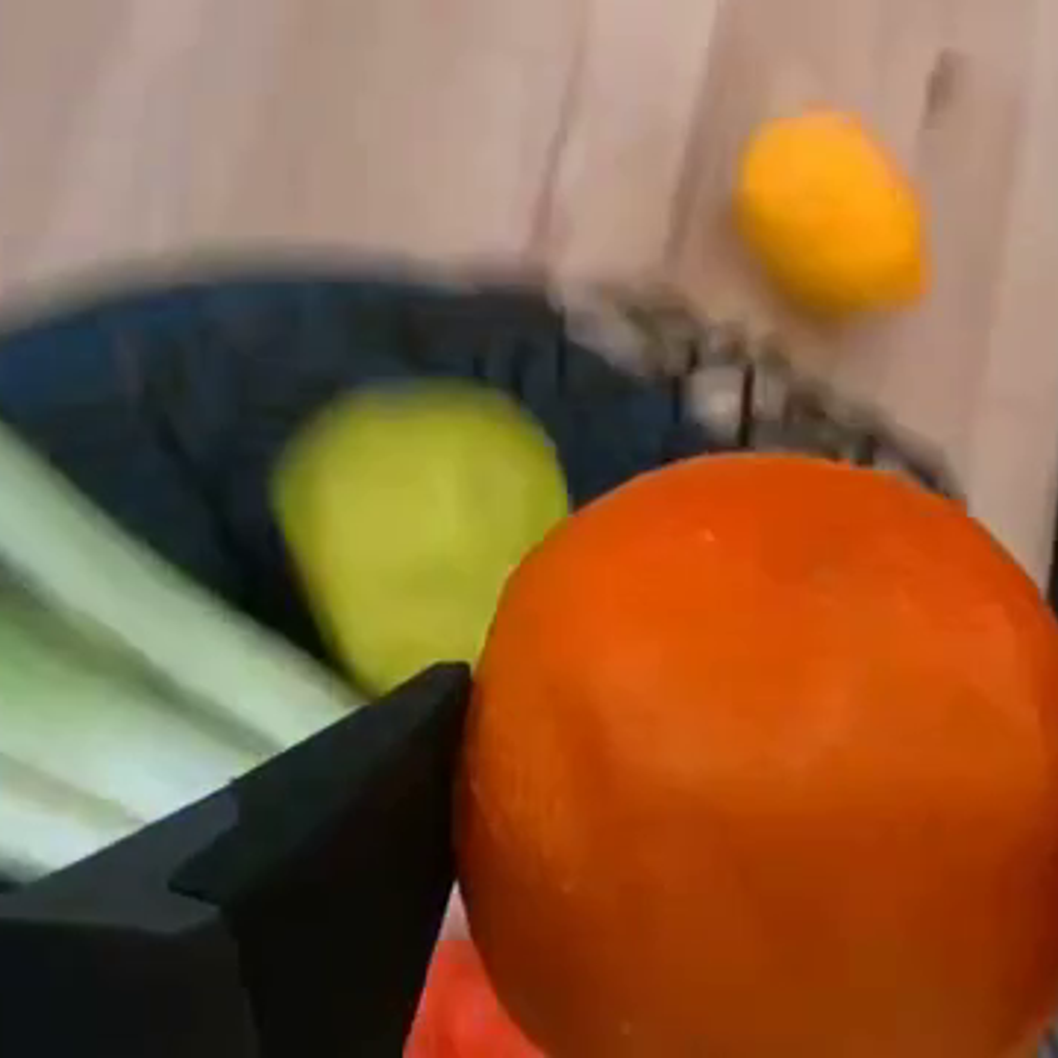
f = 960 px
1. Viewed upside down, would the yellow-green fruit at (421, 495) look lower in the photo than the yellow lemon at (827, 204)?
no
2. Swinging the camera left or right would put the yellow lemon closer to the centre of view. Which is it?
right
3. Should a rope on the yellow lemon be pulled rightwards to centre it in the frame?
no
4. Cutting a taut straight cable from the camera to each object, which object, the yellow-green fruit at (421, 495) or the yellow lemon, gets the shorter cable?
the yellow-green fruit
